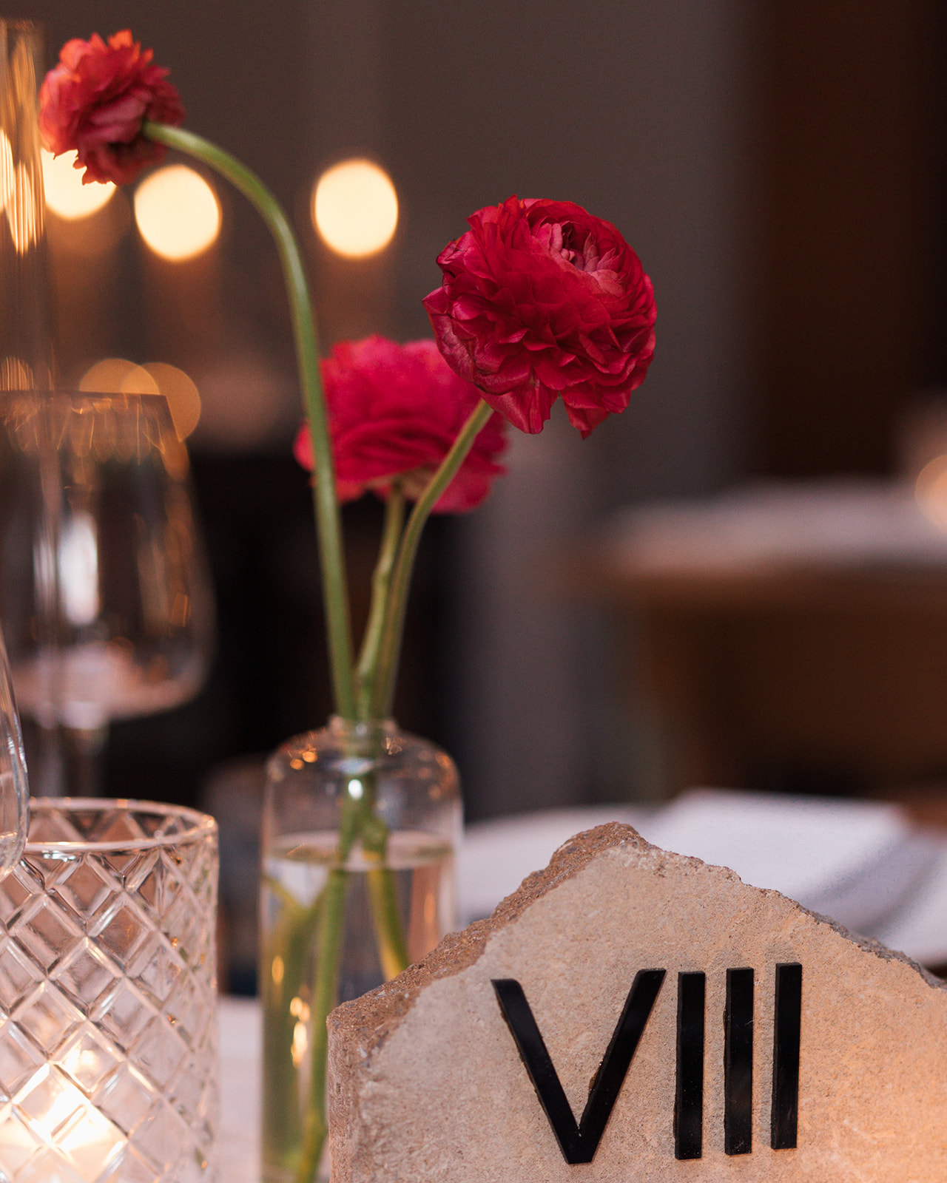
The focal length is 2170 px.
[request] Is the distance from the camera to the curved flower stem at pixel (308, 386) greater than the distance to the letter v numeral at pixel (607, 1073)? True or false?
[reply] true
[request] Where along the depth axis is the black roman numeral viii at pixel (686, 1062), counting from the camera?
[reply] 52 centimetres
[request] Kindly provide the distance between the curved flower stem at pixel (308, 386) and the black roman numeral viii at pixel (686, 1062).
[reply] 21 centimetres
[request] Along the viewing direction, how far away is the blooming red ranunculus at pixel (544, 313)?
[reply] 50 centimetres
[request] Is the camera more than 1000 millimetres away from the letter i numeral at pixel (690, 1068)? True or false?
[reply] false
